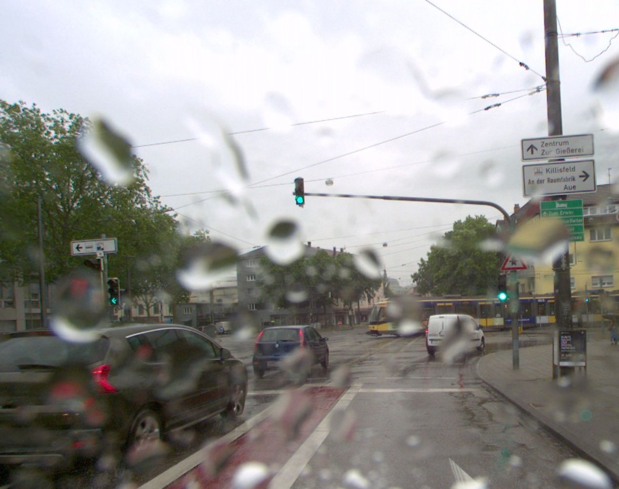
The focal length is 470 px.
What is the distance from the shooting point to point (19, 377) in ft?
15.8

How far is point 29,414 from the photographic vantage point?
4818 millimetres

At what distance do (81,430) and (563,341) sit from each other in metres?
9.96

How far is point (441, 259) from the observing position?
237ft

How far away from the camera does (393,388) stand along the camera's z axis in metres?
10.4

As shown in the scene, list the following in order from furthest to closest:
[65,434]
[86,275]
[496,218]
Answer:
[86,275]
[496,218]
[65,434]

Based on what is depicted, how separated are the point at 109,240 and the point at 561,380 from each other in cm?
1401

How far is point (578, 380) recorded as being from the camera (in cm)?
1006

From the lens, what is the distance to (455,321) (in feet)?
62.2

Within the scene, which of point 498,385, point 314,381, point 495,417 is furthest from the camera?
point 314,381

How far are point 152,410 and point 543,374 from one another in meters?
9.72

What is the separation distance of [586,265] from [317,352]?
741 centimetres

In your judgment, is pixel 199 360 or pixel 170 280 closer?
pixel 199 360

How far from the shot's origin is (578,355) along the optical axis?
33.4ft

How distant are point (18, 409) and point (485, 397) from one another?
740cm

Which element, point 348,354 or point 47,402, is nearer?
point 47,402

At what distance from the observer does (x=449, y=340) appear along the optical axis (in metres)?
18.9

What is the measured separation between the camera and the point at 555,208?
35.3 ft

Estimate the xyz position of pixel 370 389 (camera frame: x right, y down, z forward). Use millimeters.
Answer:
(1384, 3158, 10091)

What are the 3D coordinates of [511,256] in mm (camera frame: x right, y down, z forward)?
(6319, 323, 13946)

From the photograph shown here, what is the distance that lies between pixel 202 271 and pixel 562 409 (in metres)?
77.8

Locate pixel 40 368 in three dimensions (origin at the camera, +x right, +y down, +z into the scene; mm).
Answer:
(-2428, 1178, 4886)

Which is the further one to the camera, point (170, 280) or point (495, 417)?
point (170, 280)
